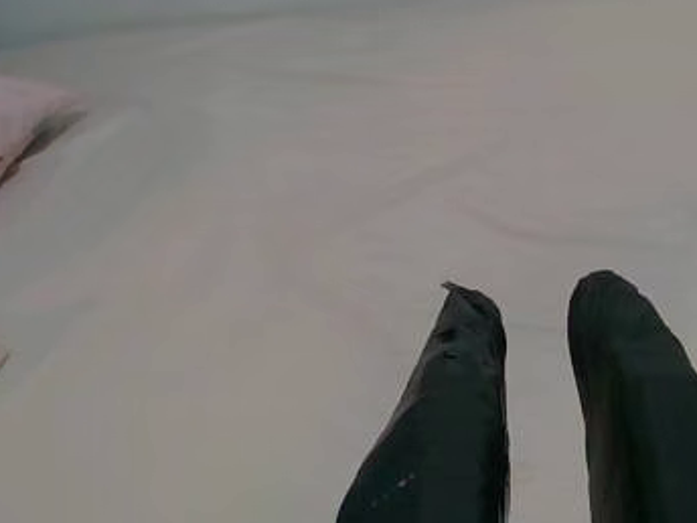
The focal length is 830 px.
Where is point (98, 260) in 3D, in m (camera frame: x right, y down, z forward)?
(-0.235, -0.001, 0.828)

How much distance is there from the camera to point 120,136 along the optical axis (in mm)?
1001

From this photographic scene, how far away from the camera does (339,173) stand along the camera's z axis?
832mm

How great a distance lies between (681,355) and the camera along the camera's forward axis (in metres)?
0.078

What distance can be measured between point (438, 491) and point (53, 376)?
0.697 meters

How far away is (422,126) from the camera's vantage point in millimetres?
853

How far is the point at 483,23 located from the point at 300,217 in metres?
0.369

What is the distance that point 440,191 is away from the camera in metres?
0.774

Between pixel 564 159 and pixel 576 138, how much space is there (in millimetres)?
32

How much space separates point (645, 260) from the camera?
2.041 feet

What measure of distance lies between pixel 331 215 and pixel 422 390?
2.326ft

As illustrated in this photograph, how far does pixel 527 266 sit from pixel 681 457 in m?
0.605

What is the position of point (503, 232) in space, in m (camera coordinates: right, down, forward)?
(0.133, -0.025, 0.705)

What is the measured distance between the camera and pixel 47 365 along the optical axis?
28.66 inches

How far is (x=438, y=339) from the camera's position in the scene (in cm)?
9.5

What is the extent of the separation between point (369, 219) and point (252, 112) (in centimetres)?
26.2

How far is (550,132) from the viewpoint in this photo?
791mm

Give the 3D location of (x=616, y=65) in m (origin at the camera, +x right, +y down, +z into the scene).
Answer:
(0.279, -0.203, 0.837)
